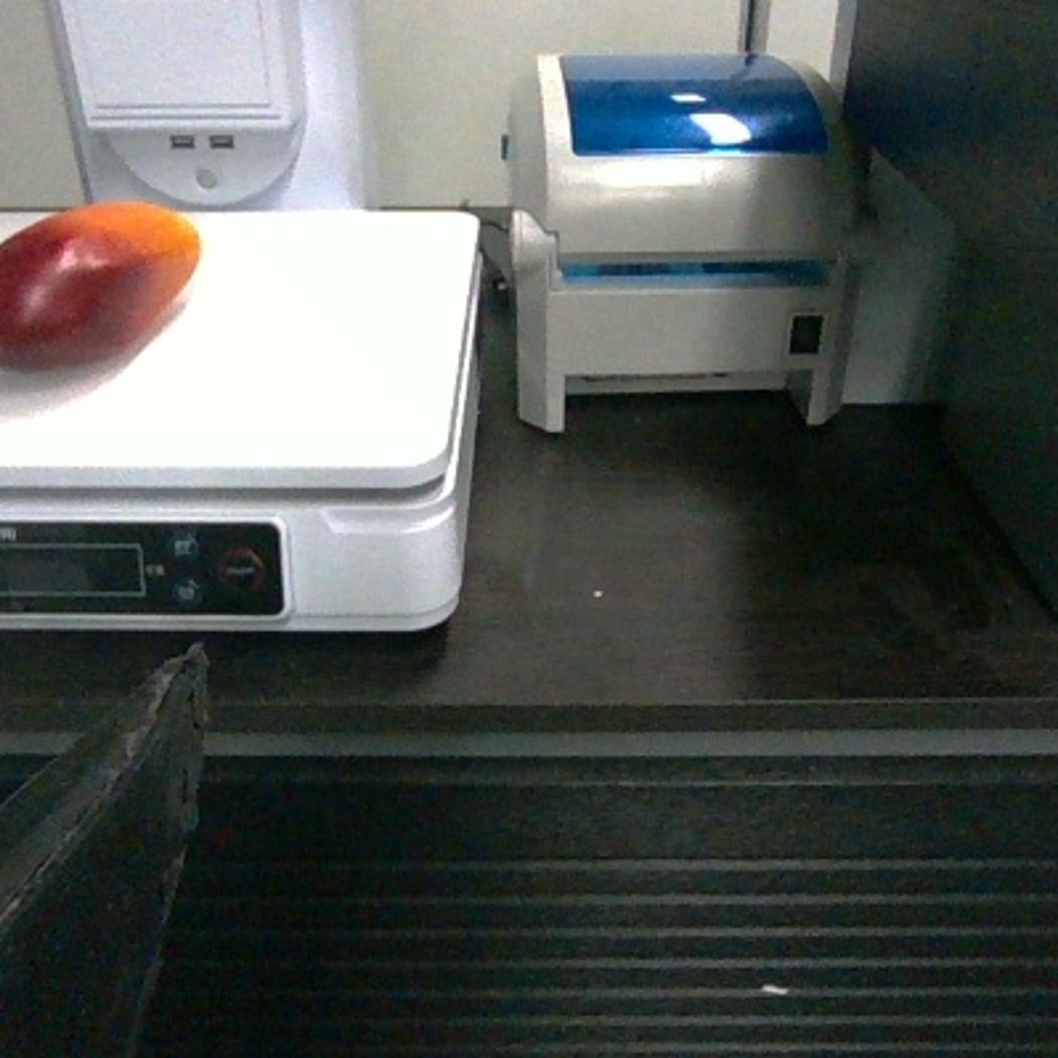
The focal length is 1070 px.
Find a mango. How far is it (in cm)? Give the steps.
Position in the image: (78, 282)
Endpoints: (62, 212), (100, 363)
Span in the image = sqrt((100 - 62)**2 + (363 - 212)**2) = 156 px
Physical span ~ 6.3 cm
Depth = focal length * physical span / span in the image = 1070 * 6.3 / 156 = 43.2 cm
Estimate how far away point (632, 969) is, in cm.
46.0
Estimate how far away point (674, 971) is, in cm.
46.1
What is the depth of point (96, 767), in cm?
8.2
